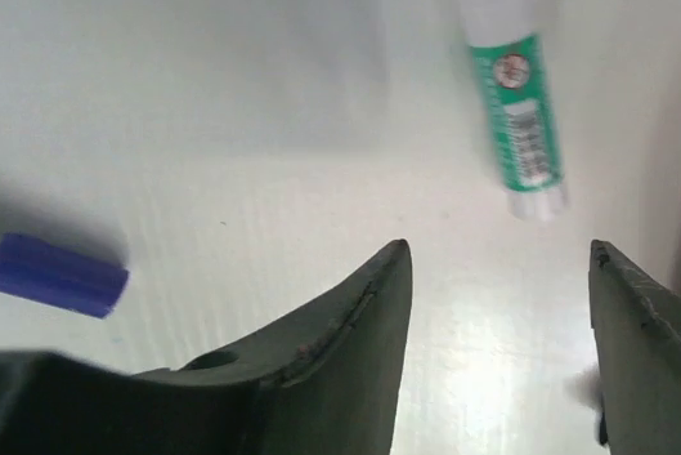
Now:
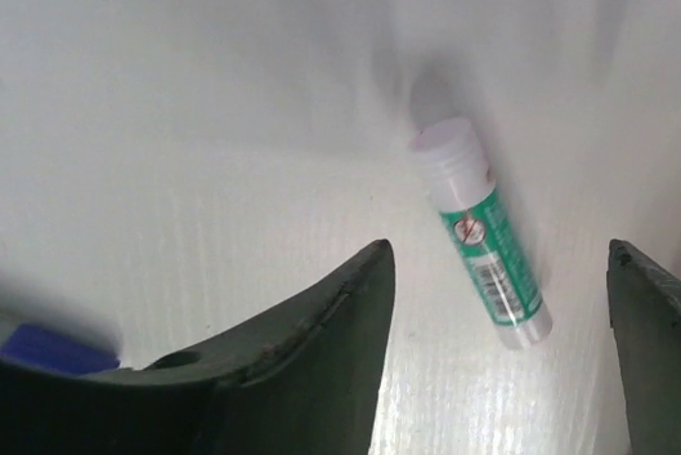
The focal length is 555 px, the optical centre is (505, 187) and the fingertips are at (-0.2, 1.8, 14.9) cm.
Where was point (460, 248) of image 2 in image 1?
[497, 92]
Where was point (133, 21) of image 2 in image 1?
out of view
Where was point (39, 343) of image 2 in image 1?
[32, 255]
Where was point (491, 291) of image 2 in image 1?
[524, 148]
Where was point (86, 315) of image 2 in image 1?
[82, 220]
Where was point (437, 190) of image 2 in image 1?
[475, 18]
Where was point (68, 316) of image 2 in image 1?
[61, 222]
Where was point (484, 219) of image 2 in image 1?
[529, 58]
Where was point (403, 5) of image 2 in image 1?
out of view
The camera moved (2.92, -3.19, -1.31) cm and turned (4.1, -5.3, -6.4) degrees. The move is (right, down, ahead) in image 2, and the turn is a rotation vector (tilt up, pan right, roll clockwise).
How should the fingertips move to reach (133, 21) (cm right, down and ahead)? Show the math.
Match in image 1: out of view, so can't triangulate
Depth ≈ 13.9 cm
Right of the camera ≈ -9.5 cm
Down from the camera ≈ -4.2 cm
From the fingertips = (right, down, depth) - fingertips = (-9.5, -4.2, 13.9) - (-0.2, 1.8, 14.9) = (-9.3, -6.0, -1.0) cm
Between the fingers? no
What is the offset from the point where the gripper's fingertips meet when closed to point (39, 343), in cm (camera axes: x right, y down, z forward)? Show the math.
Match in image 1: (32, 255)
Lens distortion: small
Without the rotation = (32, 255) rotated by (-4.1, 5.3, 6.4) degrees = (105, 242)
Parallax in y = 242 - 343 = -101 px
Pixels from centre = 242 - 187 = 55 px
Depth = (focal length · move down - pixels from centre · move ahead) / parallax = (555 · (-3.19) - 55 · (-1.31)) / (-101) = (-1770.45 - (-72.05)) / (-101) = -1698.4 / (-101) = 16.8 cm
Right of the camera ≈ -14.3 cm
Down from the camera ≈ 4.8 cm
From the fingertips = (right, down, depth) - fingertips = (-14.3, 4.8, 16.8) - (-0.2, 1.8, 14.9) = (-14.1, 3.0, 1.9) cm
Between the fingers? no
